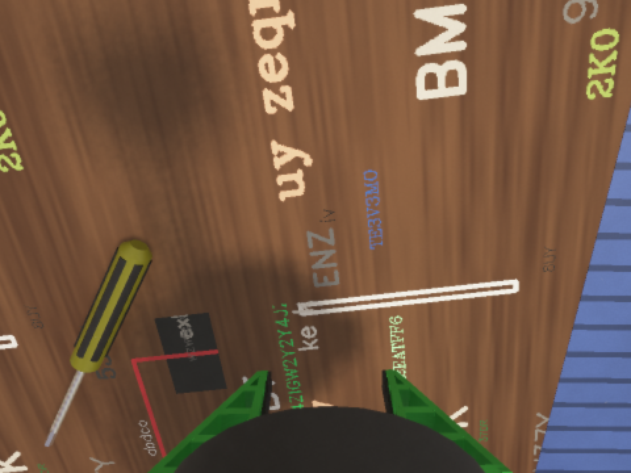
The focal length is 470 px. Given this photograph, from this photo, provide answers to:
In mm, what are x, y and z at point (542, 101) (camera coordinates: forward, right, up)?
(176, 85, 50)

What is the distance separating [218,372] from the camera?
0.729ft

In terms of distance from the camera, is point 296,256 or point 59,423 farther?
point 59,423

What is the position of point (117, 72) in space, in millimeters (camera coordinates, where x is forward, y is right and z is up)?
(172, -72, 59)

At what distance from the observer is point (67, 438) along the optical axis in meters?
0.237

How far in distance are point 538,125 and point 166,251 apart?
0.157m

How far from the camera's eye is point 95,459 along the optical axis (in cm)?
24.2

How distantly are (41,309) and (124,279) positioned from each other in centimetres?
5.2

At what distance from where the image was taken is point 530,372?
0.222m

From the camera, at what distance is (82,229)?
19.5 cm

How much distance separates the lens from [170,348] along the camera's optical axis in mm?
217

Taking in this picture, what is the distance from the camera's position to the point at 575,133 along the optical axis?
0.180 m

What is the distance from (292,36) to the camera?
16.7cm

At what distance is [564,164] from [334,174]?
91mm

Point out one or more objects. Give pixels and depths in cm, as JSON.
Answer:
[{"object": "screwdriver", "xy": [105, 318], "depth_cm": 19.5}]

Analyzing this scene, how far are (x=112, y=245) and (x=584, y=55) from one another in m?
0.197
